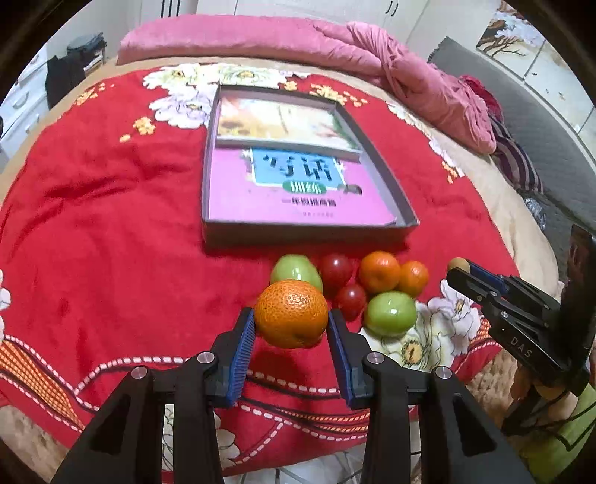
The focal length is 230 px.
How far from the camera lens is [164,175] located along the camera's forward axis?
218mm

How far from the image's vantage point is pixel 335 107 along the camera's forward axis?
14.69 inches

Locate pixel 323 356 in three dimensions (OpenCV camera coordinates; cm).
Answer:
(2.5, 8.5, 17.8)

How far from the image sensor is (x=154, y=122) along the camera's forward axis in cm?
24.1

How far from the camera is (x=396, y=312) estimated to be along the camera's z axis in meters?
0.186

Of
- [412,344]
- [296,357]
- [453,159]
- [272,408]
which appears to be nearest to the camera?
[272,408]

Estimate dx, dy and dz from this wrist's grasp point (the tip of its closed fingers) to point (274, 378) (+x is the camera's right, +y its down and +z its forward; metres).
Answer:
(-0.014, 0.060, 0.027)

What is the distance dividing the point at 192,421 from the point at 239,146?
0.282 meters

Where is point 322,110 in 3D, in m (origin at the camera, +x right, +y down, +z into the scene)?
(0.053, -0.269, 0.366)

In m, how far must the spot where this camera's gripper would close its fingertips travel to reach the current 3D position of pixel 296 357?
0.063

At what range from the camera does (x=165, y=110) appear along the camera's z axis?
0.260 m

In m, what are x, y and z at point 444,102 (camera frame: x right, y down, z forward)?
(0.489, -0.493, 0.497)

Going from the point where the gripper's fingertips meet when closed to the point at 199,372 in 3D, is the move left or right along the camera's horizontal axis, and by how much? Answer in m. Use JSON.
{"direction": "left", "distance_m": 0.031}

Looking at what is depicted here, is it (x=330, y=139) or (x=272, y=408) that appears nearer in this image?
(x=272, y=408)

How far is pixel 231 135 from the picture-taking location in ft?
0.822

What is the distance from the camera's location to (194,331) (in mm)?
154

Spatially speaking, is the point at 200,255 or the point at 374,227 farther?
the point at 374,227

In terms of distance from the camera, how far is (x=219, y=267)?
18.3 centimetres

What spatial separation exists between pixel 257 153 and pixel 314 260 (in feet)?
0.504

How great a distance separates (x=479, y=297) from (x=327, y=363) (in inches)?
5.56

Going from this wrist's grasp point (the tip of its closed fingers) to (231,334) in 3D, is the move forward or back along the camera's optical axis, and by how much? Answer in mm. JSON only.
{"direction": "back", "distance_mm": 42}

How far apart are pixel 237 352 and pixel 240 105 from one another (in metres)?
0.360

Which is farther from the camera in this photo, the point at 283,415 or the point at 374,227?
the point at 374,227

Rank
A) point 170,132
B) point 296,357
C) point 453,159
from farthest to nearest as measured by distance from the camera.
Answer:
point 453,159, point 170,132, point 296,357

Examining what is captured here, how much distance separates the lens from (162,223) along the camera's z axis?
18.6 cm

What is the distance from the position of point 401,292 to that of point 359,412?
12.5cm

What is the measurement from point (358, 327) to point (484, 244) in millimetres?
323
